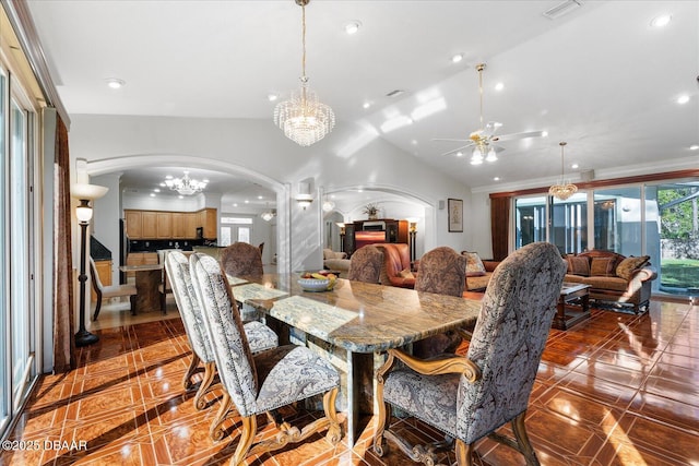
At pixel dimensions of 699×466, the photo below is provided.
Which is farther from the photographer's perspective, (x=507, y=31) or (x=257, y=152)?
(x=257, y=152)

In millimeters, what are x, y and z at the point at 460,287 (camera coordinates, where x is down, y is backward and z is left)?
(441, -2668, -896)

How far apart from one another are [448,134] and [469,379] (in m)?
5.56

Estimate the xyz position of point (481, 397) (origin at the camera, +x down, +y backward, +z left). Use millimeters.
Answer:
(604, -1210, -482)

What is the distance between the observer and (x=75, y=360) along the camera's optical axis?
2994 mm

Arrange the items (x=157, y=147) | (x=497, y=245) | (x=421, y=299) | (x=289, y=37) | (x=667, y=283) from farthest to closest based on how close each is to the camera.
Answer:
1. (x=497, y=245)
2. (x=667, y=283)
3. (x=157, y=147)
4. (x=289, y=37)
5. (x=421, y=299)

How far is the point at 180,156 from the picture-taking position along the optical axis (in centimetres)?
443

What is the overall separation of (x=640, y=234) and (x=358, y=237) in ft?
23.5

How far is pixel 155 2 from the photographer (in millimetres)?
2121

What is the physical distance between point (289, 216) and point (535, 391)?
13.4 ft

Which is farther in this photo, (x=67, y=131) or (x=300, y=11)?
(x=67, y=131)

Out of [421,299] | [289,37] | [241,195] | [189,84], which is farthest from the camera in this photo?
[241,195]

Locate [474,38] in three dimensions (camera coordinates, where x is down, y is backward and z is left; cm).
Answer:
(-200, -339, -128)

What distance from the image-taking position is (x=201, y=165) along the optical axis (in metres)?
4.68

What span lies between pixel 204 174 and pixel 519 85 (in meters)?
5.77

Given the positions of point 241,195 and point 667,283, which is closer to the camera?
point 667,283

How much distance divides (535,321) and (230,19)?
277 centimetres

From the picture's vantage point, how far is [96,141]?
389 cm

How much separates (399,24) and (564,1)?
1.46 metres

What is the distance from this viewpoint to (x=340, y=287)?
284 cm

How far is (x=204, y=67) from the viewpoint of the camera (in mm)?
3076

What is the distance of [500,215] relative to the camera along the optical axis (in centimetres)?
830

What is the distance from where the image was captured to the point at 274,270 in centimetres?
996
